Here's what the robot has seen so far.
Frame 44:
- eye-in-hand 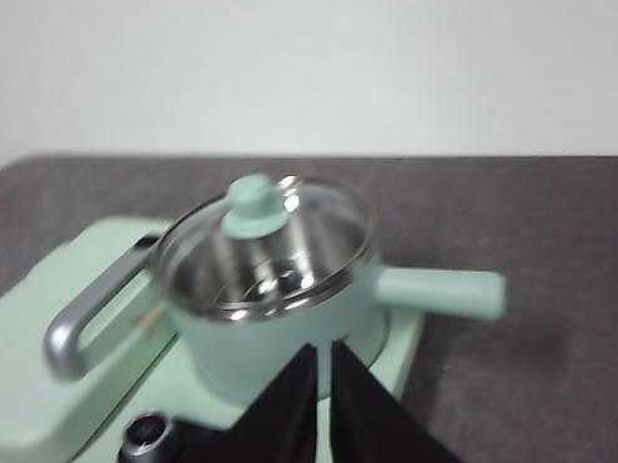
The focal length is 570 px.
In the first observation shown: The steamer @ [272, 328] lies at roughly 34.3 cm from the camera.
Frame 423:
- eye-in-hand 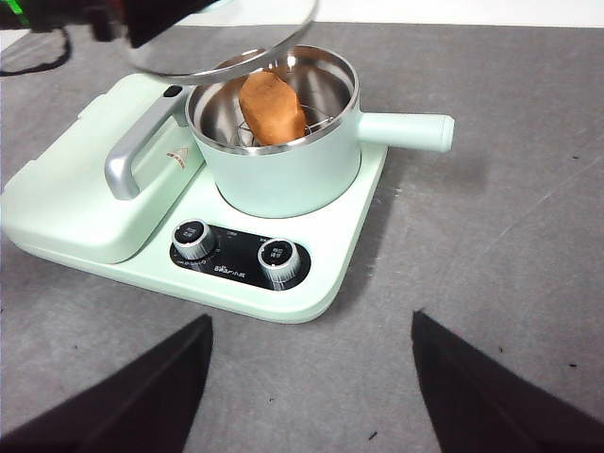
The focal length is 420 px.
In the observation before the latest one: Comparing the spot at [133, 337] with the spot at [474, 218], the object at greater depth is the spot at [474, 218].
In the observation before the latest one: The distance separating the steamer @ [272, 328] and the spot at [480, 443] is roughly 17.5 cm.
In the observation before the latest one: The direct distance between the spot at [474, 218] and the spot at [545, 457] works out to 29.9 cm.
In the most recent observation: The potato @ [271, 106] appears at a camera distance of 38.0 cm.
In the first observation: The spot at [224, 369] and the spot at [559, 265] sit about 33.7 cm from each other.
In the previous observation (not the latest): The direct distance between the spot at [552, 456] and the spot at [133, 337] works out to 30.3 cm.
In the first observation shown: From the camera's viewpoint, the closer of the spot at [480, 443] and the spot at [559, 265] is the spot at [480, 443].
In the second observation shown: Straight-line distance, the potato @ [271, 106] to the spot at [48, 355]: 31.4 cm.
